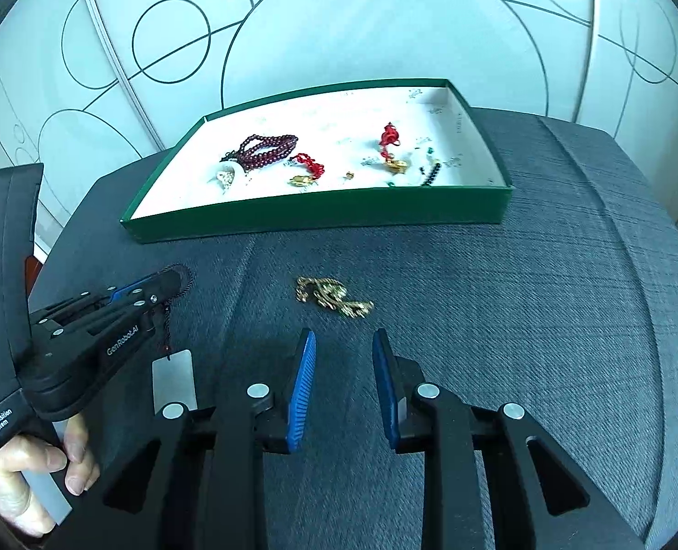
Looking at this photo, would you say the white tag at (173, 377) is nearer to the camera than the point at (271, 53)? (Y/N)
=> Y
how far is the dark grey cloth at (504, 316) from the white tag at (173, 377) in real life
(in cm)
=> 21.0 cm
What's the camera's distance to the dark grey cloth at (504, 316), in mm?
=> 142 mm
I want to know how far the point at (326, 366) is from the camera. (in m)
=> 0.147 m
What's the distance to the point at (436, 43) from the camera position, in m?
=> 0.247 m
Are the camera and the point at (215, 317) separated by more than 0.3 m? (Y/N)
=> N
